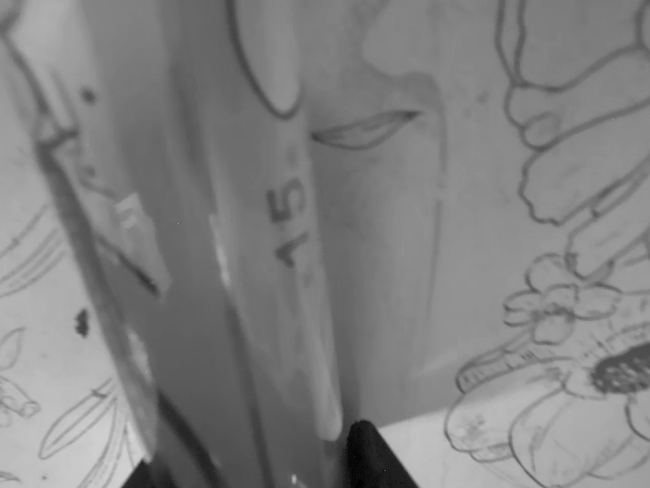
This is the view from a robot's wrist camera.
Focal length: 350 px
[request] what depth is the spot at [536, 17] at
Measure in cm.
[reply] 7 centimeters
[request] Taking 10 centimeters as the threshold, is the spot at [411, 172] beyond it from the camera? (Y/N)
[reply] N
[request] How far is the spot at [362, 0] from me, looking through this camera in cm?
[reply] 7 centimeters
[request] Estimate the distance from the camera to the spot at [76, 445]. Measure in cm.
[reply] 9 centimeters
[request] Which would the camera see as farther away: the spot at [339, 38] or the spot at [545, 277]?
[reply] the spot at [545, 277]
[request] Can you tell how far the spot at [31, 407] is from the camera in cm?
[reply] 9 centimeters
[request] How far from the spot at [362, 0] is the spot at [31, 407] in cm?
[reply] 13 centimeters
